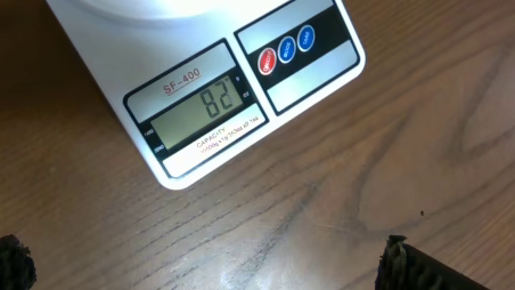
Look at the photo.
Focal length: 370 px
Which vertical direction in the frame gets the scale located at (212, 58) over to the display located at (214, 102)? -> down
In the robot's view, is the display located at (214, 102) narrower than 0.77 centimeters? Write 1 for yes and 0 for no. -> 0
